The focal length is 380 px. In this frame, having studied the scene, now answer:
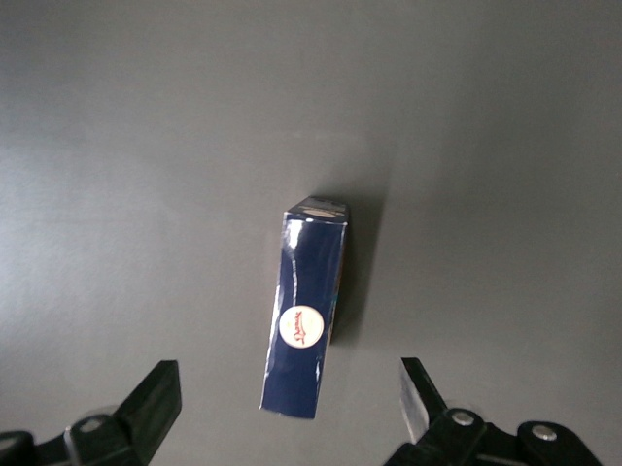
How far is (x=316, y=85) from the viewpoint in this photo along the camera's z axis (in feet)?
1.147

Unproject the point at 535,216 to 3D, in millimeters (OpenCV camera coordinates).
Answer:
(210, -21, 356)

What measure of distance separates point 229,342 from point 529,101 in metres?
0.377

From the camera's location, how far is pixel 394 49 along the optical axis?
0.337m

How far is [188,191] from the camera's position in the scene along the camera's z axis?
1.246 ft

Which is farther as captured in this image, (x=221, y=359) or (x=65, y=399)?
(x=65, y=399)

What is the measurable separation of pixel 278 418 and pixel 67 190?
1.097 ft

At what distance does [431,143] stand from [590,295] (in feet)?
0.712

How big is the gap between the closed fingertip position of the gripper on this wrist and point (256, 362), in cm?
26.5

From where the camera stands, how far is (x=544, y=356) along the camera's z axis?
0.382 m

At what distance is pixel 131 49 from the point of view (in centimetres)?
35.6

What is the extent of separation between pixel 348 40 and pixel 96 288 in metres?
0.363

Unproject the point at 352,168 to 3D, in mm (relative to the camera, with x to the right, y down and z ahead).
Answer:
(37, -67, 362)

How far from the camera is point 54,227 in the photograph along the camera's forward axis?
1.311 ft

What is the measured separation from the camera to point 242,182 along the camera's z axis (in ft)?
1.225

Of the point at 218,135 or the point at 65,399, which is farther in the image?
the point at 65,399

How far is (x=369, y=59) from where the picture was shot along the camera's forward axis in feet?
1.119

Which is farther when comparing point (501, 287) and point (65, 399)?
point (65, 399)

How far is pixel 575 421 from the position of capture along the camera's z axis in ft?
1.287

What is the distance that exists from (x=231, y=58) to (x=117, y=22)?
0.374 ft

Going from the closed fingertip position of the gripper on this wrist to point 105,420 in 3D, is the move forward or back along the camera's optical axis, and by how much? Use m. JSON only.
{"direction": "back", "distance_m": 0.057}

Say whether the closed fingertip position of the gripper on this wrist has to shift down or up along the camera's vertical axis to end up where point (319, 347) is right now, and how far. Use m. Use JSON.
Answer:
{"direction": "down", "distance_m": 0.023}

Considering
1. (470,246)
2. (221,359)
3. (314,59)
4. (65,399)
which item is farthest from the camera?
(65,399)

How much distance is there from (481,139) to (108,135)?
362mm

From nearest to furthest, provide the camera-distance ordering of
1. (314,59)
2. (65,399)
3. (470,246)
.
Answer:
(314,59), (470,246), (65,399)

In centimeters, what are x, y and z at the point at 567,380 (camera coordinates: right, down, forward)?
(26.0, 14.6, 38.5)

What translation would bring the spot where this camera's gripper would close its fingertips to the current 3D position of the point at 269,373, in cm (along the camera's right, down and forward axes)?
(-1.9, 4.4, 10.4)
